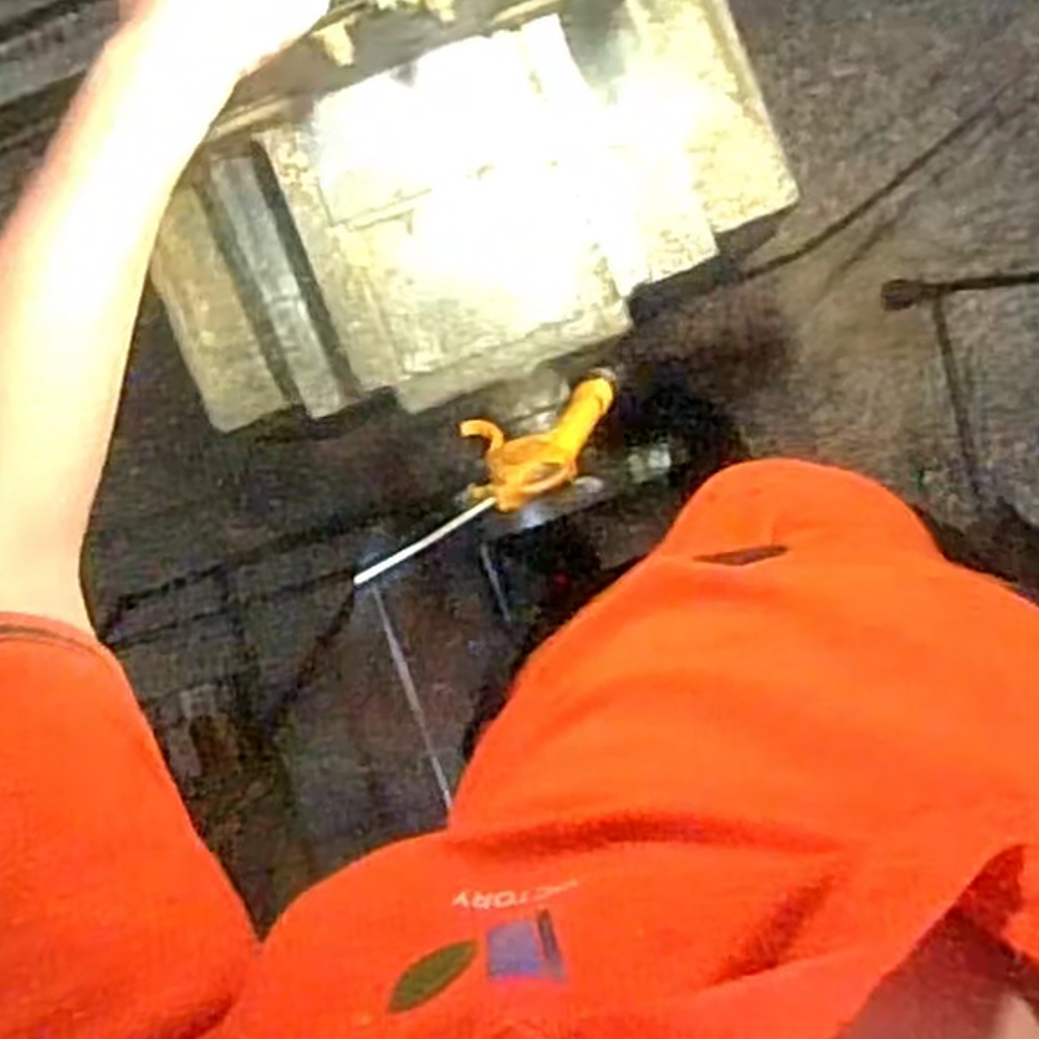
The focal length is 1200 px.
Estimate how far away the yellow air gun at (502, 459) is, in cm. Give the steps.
Endpoints: (355, 587), (615, 375)
Real span ≈ 19.7 cm
Apparent span = √((615 - 355)² + (587 - 375)²) = 335 px
Depth = focal length · real span / apparent span = 1200 · 19.7 / 335 = 70.6 cm
